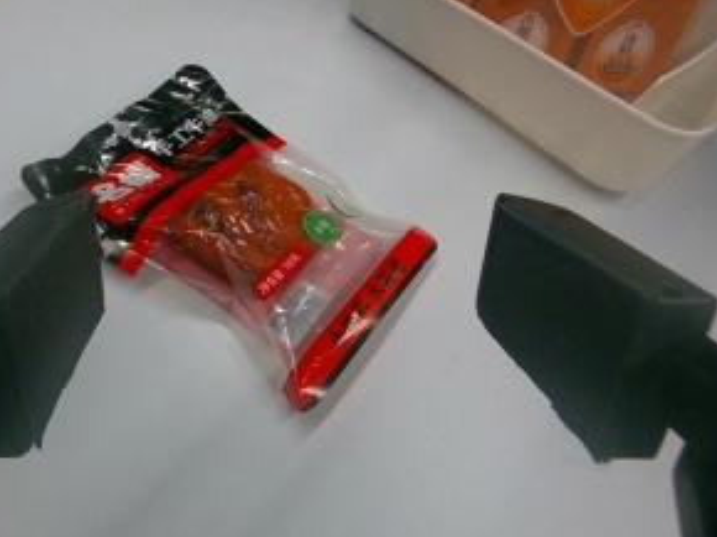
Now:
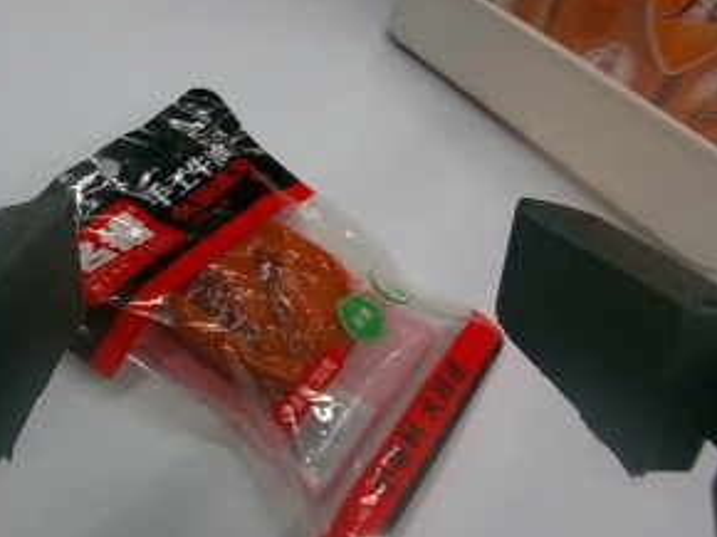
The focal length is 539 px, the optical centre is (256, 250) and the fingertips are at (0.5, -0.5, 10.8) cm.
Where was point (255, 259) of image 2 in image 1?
[238, 189]
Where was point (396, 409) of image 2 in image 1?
[348, 291]
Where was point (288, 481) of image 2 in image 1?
[269, 344]
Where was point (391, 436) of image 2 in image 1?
[344, 310]
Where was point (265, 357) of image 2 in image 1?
[247, 253]
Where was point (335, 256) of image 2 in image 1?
[301, 186]
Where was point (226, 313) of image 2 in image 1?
[216, 224]
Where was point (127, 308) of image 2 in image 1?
[143, 224]
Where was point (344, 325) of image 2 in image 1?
[307, 232]
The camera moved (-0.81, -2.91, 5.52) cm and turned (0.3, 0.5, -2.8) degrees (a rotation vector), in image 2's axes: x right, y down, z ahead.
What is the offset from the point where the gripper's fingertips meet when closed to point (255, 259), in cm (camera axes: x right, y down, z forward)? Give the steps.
Same point in image 1: (238, 189)
Lens distortion: small
With the camera's turn undone = (238, 189) rotated by (-0.3, -0.5, 2.8) degrees = (236, 191)
Parallax in y = 191 - 259 = -68 px
Pixels from centre = 191 - 250 = -59 px
Depth = (focal length * move down - pixels from centre * move ahead) / parallax = (539 * (-2.91) - (-59) * 5.52) / (-68) = (-1568.49 - (-325.68)) / (-68) = -1242.81 / (-68) = 18.3 cm
Right of the camera = (x - centre x) * depth / focal length = (255 - 256) * 18.3 / 539 = 0.0 cm
Down from the camera = (y - centre y) * depth / focal length = (259 - 250) * 18.3 / 539 = 0.3 cm
Offset = (right, down, depth) - fingertips = (0.0, 0.3, 18.3) - (0.5, -0.5, 10.8) = (-0.5, 0.8, 7.5) cm
Between the fingers? no
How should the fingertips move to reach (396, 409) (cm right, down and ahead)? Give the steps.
Same point in image 1: (348, 291)
Lens distortion: small
With the camera's turn undone = (348, 291) rotated by (-0.3, -0.5, 2.8) degrees = (341, 298)
Parallax in y = 298 - 409 = -111 px
Pixels from centre = 298 - 250 = 48 px
Depth = (focal length * move down - pixels from centre * move ahead) / parallax = (539 * (-2.91) - 48 * 5.52) / (-111) = (-1568.49 - 264.96) / (-111) = -1833.45 / (-111) = 16.5 cm
Right of the camera = (x - centre x) * depth / focal length = (396 - 256) * 16.5 / 539 = 4.3 cm
Down from the camera = (y - centre y) * depth / focal length = (409 - 250) * 16.5 / 539 = 4.9 cm
Offset = (right, down, depth) - fingertips = (4.3, 4.9, 16.5) - (0.5, -0.5, 10.8) = (3.8, 5.4, 5.7) cm
Between the fingers? no
